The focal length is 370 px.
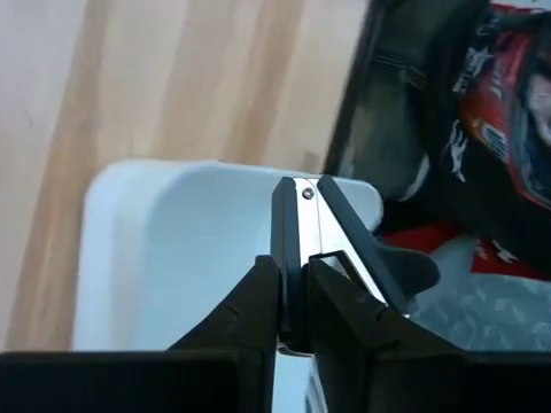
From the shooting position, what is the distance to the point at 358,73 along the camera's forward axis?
289 mm

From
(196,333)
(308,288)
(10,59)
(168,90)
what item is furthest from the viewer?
(168,90)

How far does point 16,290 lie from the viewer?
0.164m

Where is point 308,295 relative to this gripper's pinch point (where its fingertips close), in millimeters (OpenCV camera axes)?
(4, 3, -13)

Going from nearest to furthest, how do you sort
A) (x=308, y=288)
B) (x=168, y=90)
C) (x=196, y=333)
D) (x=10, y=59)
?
(x=196, y=333) < (x=308, y=288) < (x=10, y=59) < (x=168, y=90)

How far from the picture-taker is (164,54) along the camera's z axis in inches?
7.32

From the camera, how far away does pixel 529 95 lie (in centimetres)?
62.0

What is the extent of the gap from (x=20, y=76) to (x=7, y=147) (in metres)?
0.030

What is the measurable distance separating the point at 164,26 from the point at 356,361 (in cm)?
18.0

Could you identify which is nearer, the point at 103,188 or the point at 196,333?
the point at 196,333

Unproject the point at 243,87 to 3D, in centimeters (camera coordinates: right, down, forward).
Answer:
(-1.9, -7.1, 22.3)

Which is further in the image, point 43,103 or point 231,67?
point 231,67

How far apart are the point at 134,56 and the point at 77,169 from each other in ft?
0.199

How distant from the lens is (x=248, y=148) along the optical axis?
236 millimetres

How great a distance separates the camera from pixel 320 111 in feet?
0.892

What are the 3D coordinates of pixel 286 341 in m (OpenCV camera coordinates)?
(0.003, 0.034, 0.094)

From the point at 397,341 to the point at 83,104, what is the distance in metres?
0.165

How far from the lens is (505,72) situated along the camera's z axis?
0.644 m

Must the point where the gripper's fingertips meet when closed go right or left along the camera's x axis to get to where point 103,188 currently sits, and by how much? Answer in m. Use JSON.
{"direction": "left", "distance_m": 0.083}

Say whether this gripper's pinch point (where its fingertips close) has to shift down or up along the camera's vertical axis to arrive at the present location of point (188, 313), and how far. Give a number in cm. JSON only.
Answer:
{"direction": "down", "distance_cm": 4.8}

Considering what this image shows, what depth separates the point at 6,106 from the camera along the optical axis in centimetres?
14.6

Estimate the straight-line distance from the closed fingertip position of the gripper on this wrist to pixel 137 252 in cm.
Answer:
5.6

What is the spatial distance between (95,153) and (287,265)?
0.121m

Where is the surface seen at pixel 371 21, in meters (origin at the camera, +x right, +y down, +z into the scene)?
(0.072, -0.140, 0.285)

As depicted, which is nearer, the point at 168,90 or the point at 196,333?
the point at 196,333

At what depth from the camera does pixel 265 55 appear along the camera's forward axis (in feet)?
0.746

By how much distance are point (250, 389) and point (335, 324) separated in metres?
0.032
